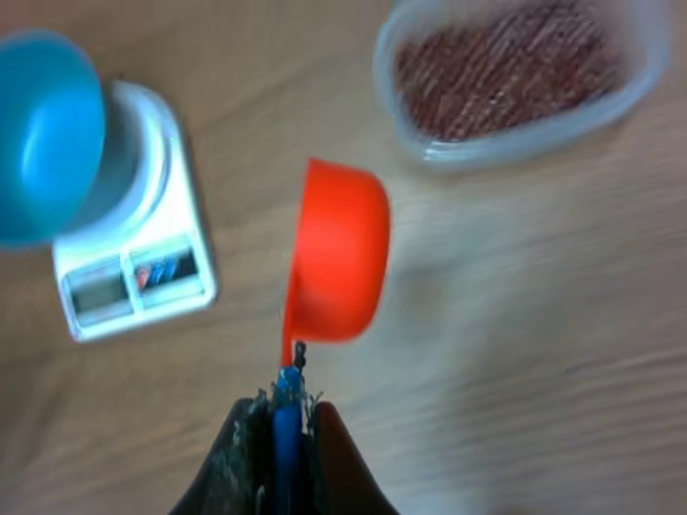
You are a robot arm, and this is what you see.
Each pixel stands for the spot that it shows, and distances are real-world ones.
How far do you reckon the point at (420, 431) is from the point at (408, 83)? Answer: 25.5 cm
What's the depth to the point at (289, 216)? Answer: 39.3 cm
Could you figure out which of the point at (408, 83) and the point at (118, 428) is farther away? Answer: The point at (118, 428)
